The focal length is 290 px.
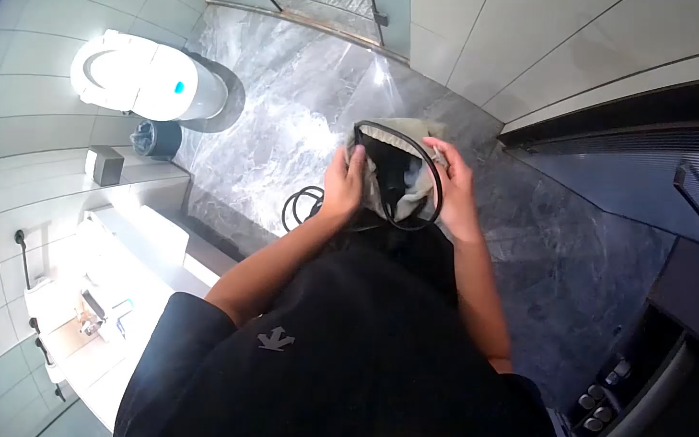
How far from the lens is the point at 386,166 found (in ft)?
1.664

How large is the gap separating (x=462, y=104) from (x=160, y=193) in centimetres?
194.7

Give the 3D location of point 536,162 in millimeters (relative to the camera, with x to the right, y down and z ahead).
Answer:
(906, -291, 1209)

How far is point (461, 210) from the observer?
0.357m

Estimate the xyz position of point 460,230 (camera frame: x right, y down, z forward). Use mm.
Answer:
(141, 14, 356)

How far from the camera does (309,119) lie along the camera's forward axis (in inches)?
57.43

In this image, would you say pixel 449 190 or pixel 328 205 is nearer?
pixel 449 190

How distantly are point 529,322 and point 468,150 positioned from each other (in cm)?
109.6

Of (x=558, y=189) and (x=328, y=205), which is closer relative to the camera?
(x=328, y=205)

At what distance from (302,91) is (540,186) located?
52.40 inches

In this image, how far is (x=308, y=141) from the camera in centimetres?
147.8

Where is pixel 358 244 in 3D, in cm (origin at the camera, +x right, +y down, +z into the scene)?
(1.4, 3.8, 42.6)

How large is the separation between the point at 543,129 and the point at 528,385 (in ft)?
4.510

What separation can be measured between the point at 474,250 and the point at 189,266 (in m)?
1.292

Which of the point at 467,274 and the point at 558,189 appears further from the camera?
the point at 558,189

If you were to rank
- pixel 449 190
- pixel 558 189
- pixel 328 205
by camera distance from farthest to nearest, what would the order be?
pixel 558 189
pixel 328 205
pixel 449 190

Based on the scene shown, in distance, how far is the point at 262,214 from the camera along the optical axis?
1.596 meters

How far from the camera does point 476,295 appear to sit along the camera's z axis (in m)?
0.357

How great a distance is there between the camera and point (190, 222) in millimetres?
1709

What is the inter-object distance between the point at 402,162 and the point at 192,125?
65.07 inches

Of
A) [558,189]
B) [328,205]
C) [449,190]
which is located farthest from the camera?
[558,189]

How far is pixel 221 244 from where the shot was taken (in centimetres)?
164.8

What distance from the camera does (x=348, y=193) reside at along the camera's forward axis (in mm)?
439
